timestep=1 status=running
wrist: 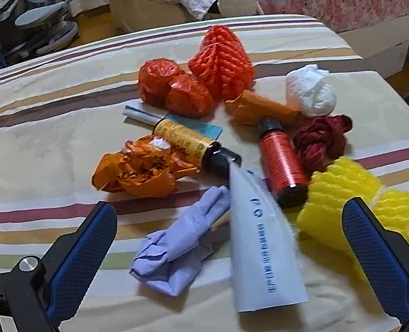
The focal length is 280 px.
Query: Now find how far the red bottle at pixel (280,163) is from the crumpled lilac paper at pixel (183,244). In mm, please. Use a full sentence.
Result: The distance separating the crumpled lilac paper at pixel (183,244) and the red bottle at pixel (280,163) is roughly 82 mm.
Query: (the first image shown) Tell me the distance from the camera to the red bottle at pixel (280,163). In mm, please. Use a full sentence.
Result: The red bottle at pixel (280,163) sits 180 mm from the camera.
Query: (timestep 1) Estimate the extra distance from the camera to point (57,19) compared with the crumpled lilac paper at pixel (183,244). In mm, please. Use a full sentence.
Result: Along the optical axis, point (57,19) is offset behind the crumpled lilac paper at pixel (183,244) by 1804 mm.
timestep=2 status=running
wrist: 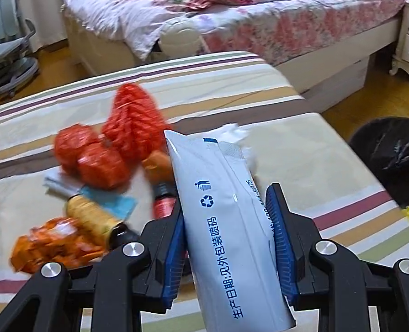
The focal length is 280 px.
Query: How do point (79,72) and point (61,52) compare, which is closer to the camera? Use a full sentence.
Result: In this photo, of point (79,72) and point (61,52), the one closer to the camera is point (79,72).
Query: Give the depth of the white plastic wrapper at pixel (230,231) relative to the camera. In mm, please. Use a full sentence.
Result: Looking through the camera, the white plastic wrapper at pixel (230,231) is about 96 mm away.
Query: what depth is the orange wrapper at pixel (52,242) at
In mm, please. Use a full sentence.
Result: The picture puts the orange wrapper at pixel (52,242) at a depth of 154 mm.
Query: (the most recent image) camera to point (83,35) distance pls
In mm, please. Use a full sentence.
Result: Point (83,35) has a depth from the camera of 1490 mm.
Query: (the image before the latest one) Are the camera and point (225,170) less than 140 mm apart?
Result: No.
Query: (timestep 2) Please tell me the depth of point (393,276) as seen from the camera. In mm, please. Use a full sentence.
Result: The estimated depth of point (393,276) from the camera is 62 mm.
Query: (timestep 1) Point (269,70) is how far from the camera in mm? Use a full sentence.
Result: Looking through the camera, point (269,70) is about 285 mm away.
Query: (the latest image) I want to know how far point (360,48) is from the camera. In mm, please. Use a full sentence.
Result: As far as I can tell, point (360,48) is 1140 mm from the camera.
